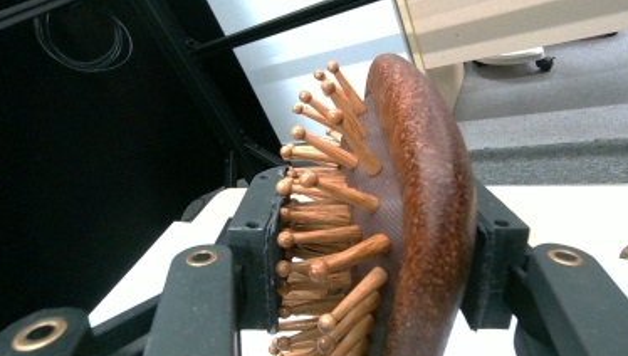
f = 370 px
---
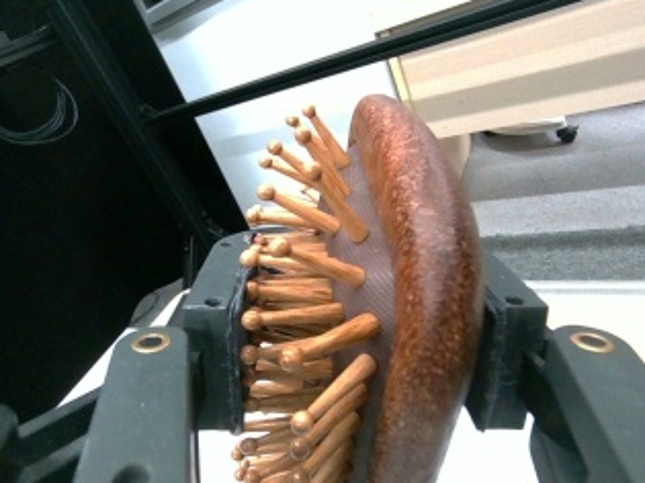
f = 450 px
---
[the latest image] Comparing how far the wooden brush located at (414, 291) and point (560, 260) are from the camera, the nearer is the wooden brush located at (414, 291).
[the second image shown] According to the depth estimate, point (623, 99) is 1.1 metres from the camera.
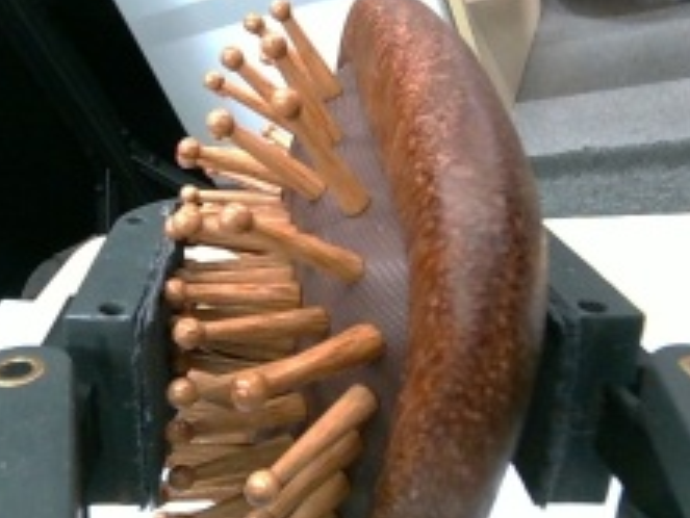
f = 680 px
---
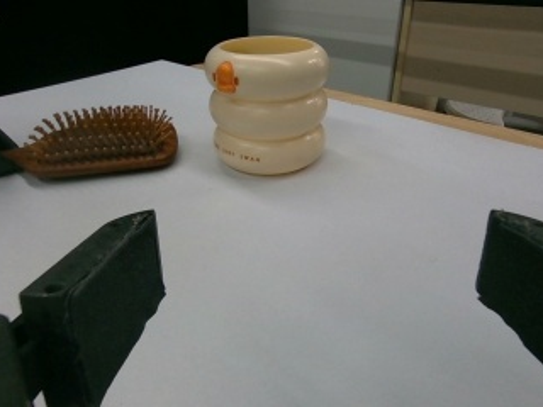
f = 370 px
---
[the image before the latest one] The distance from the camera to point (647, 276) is 0.3 metres.
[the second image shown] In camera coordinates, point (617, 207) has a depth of 1.3 metres.
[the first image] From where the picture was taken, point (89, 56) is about 1.2 metres away.
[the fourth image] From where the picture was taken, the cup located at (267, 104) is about 0.3 metres away.
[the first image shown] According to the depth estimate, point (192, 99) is 1.5 metres from the camera.
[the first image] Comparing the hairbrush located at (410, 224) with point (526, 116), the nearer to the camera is the hairbrush located at (410, 224).
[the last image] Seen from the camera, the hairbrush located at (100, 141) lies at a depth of 0.3 metres.
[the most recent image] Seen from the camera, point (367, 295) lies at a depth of 0.2 metres.
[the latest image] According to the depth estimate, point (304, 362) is 0.2 metres from the camera.
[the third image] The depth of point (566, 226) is 0.4 metres.
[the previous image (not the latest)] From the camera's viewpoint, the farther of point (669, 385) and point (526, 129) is point (526, 129).
